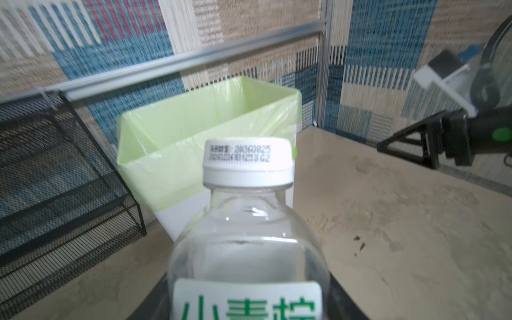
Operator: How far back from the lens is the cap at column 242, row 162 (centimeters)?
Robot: Estimated at 6.7 centimeters.
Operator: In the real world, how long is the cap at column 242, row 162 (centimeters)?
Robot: Probably 3.7 centimeters.
